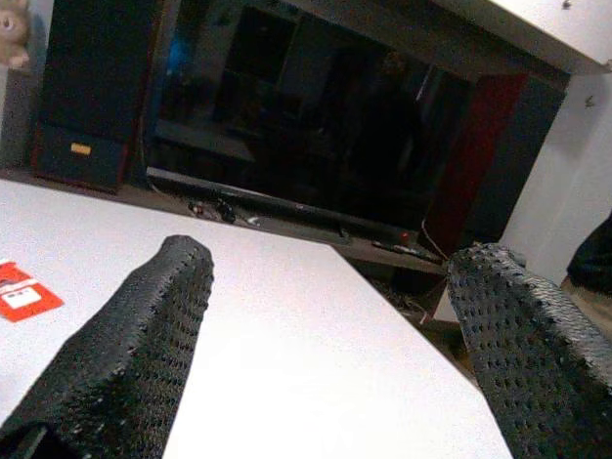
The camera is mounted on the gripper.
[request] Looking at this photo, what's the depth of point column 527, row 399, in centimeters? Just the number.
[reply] 7.1
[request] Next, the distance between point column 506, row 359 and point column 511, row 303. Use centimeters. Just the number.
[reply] 1.2
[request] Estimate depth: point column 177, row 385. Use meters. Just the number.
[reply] 0.077
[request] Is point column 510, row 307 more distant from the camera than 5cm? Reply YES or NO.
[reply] YES
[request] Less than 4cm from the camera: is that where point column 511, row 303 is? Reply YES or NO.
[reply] NO
